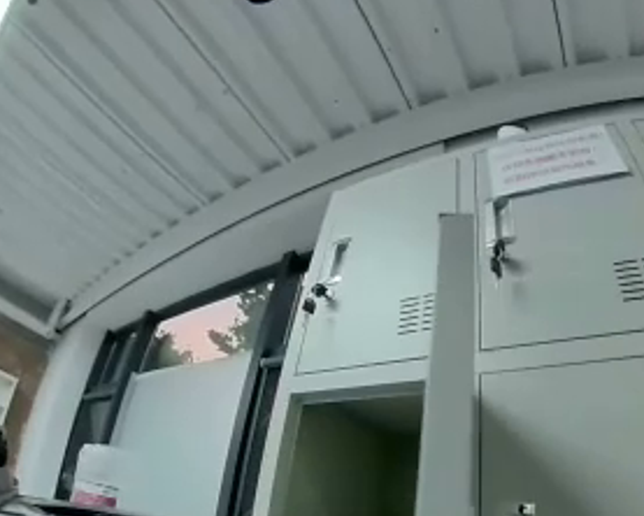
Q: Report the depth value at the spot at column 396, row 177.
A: approx. 0.72 metres
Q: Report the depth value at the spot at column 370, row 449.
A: approx. 0.65 metres
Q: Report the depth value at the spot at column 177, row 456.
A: approx. 1.89 metres
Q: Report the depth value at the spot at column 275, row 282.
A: approx. 2.07 metres
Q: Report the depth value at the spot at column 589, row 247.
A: approx. 0.37 metres
